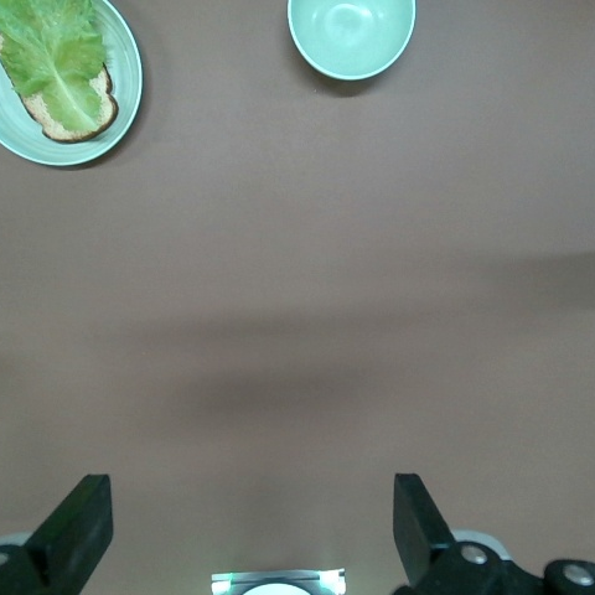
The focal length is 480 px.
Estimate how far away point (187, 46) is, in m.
0.55
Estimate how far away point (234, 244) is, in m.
0.60
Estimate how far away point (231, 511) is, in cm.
68.0
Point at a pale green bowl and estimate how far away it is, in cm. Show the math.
Location: (351, 35)
Edges: (293, 40), (409, 40)
Apparent span = 409 - 293 = 116 px
Physical span ≈ 12.4 cm
Depth = focal length * physical span / apparent span = 480 * 12.4 / 116 = 51.3 cm
